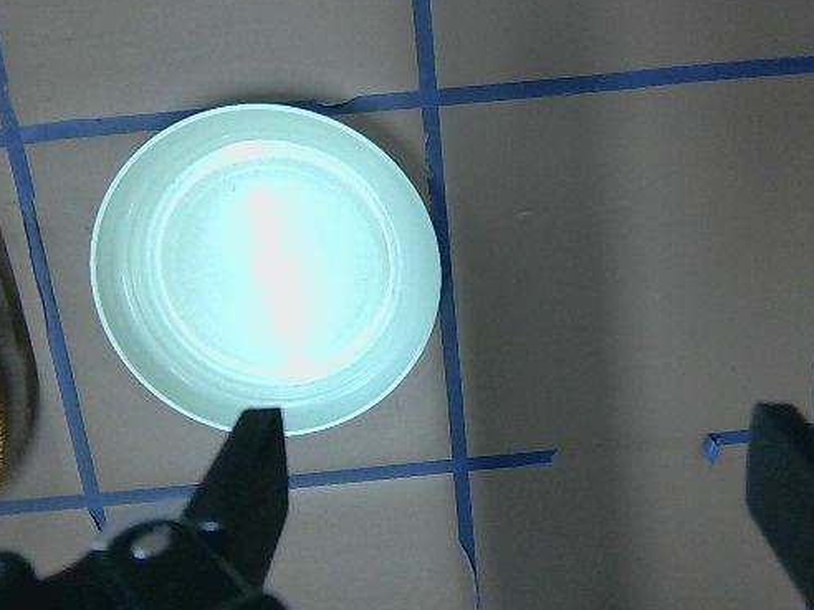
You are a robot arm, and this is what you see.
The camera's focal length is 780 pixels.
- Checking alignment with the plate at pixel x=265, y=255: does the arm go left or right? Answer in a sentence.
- For alignment with the plate at pixel x=265, y=255, the direction of travel is left.
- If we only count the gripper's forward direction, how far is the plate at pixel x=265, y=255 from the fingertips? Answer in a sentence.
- The along-axis distance from the fingertips to the plate at pixel x=265, y=255 works out to 0.294 metres.
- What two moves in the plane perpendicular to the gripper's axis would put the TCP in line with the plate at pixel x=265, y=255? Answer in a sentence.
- It's 0.133 metres to the left and 0.032 metres down in the gripper's frame.
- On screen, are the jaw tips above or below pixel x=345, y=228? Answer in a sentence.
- The jaw tips appear below pixel x=345, y=228 in the shot.
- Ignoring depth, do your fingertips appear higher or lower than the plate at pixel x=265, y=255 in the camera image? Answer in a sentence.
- The fingertips are lower in the camera image.
